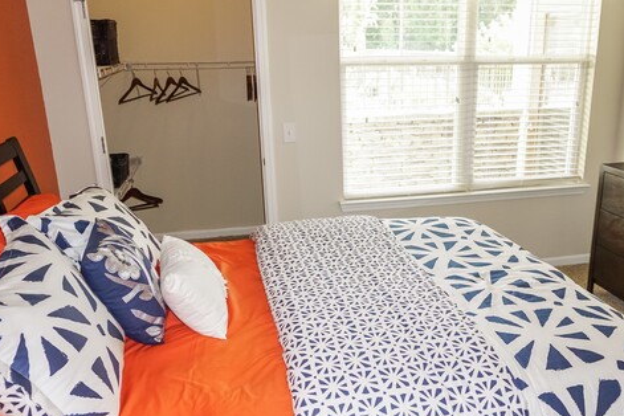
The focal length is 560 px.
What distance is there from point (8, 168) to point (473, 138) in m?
2.72

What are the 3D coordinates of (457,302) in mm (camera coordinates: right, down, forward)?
(503, 327, 1892)

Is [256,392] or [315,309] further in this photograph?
[315,309]

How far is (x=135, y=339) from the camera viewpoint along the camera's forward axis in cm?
178

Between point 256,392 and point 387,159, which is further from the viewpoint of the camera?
point 387,159

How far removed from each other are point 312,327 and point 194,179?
3.46 m

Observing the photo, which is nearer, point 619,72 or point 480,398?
point 480,398

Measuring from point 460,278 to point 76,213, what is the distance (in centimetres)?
139

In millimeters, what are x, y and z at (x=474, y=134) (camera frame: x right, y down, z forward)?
(1107, -498, 3760)

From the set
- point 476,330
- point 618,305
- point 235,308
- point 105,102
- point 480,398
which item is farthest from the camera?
point 105,102

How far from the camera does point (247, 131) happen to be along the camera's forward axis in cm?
496

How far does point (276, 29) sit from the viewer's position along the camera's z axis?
11.0 feet

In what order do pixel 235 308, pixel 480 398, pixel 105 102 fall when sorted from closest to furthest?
pixel 480 398 → pixel 235 308 → pixel 105 102

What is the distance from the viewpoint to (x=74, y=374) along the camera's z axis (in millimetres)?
1378

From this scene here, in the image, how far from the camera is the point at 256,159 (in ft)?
16.5

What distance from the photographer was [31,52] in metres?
3.17

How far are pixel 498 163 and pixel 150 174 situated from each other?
114 inches

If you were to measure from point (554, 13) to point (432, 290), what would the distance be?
2.58 metres

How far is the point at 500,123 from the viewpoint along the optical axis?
3.79 metres

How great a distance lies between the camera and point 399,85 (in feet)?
11.9

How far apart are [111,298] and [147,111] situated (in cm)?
335

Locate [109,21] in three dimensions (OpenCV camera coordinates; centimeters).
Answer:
(-132, -121, 384)

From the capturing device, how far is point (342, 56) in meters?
3.53
